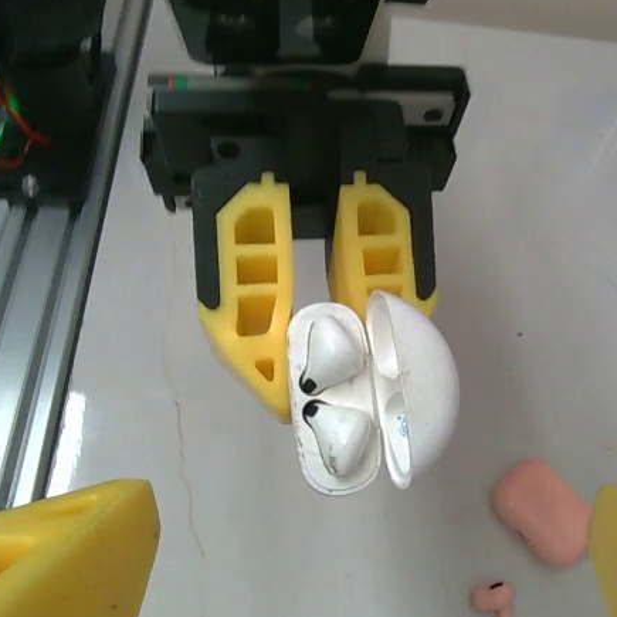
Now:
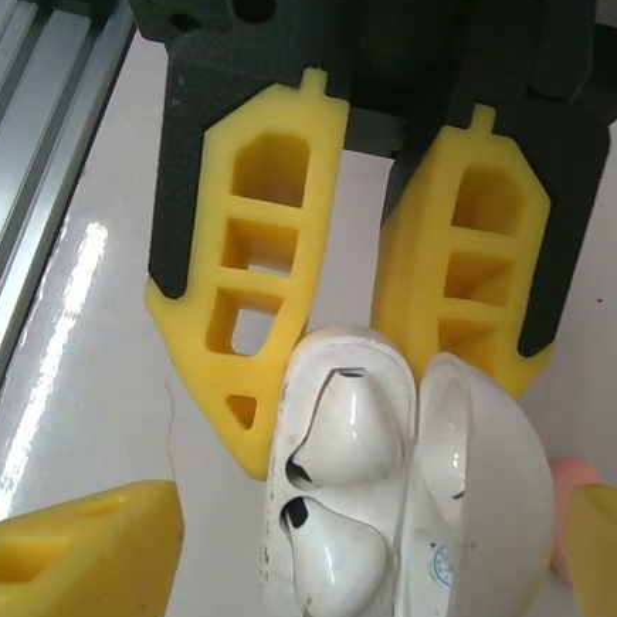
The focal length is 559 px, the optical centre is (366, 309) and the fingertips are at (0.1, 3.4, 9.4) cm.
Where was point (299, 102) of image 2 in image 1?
[262, 189]
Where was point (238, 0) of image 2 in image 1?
[220, 150]
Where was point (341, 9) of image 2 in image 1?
[273, 144]
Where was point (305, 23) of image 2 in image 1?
[256, 153]
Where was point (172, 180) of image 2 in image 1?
[202, 243]
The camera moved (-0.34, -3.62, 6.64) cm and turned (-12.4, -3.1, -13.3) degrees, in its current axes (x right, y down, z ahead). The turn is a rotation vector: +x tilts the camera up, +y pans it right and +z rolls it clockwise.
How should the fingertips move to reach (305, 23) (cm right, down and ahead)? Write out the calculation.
In image 1: (256, 153)
Lens distortion: too large to triangulate
Depth by eye ≈ 8.0 cm
Right of the camera = (x − centre x) × depth / focal length = (305 − 366) × 8.0 / 559 = -0.9 cm
Down from the camera = (y − centre y) × depth / focal length = (23 − 309) × 8.0 / 559 = -4.1 cm
Offset = (right, down, depth) − fingertips = (-0.9, -4.1, 8.0) − (0.1, 3.4, 9.4) = (-1.0, -7.5, -1.4) cm
Between the fingers? no
